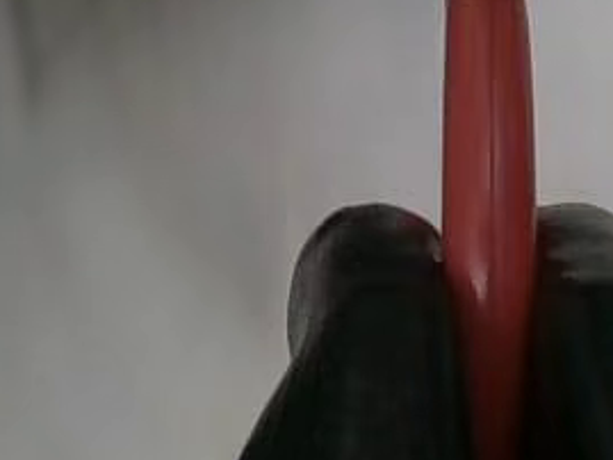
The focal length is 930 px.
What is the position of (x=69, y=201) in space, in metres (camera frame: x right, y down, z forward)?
(-0.215, -0.027, 0.881)

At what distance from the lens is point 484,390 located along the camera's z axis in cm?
7.6

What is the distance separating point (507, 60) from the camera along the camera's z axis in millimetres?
85

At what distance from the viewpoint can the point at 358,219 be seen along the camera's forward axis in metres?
0.086

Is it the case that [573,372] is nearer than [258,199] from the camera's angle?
Yes

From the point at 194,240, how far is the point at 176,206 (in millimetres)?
38

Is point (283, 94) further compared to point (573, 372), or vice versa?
point (283, 94)

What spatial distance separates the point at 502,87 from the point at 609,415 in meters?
0.034

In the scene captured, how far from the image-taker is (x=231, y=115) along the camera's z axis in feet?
2.747

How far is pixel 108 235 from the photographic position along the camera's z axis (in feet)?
2.801

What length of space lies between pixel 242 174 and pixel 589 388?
760mm

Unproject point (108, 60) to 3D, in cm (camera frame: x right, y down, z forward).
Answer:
(-18.8, -16.4, 91.0)

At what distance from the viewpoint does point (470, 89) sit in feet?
0.281

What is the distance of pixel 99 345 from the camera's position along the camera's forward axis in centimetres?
83.1

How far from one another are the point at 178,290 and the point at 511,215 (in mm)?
746

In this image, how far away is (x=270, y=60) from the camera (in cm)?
83.6

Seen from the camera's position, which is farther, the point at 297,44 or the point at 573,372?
the point at 297,44
